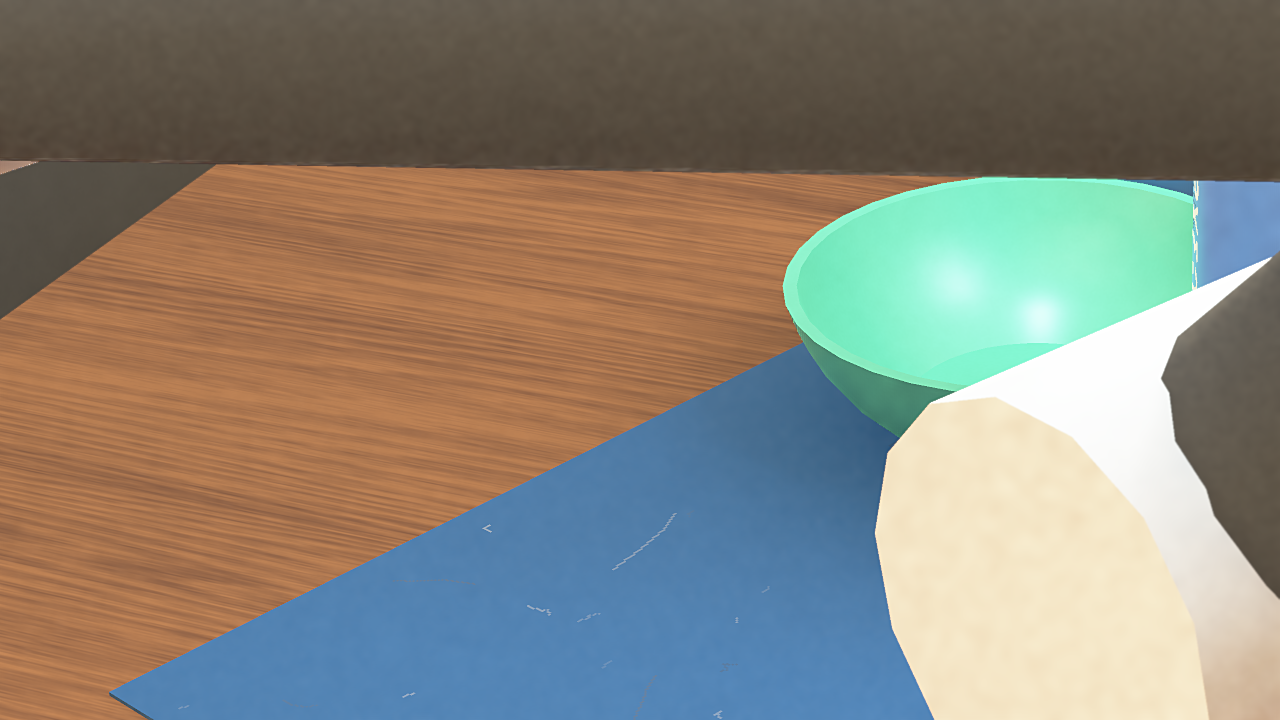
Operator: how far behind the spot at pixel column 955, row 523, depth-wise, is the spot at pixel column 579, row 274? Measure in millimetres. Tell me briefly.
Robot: 384 mm farther.
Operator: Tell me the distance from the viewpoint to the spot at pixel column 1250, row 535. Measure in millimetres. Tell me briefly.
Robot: It's 416 mm away.
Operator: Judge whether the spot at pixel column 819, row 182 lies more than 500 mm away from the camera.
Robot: yes
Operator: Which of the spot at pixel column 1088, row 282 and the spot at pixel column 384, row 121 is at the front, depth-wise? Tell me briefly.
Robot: The spot at pixel column 384, row 121, by the look of it.
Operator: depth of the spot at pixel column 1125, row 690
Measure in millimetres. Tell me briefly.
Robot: Its depth is about 428 mm.
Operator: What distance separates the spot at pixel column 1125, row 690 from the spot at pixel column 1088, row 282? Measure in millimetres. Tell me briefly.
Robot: It's about 355 mm.
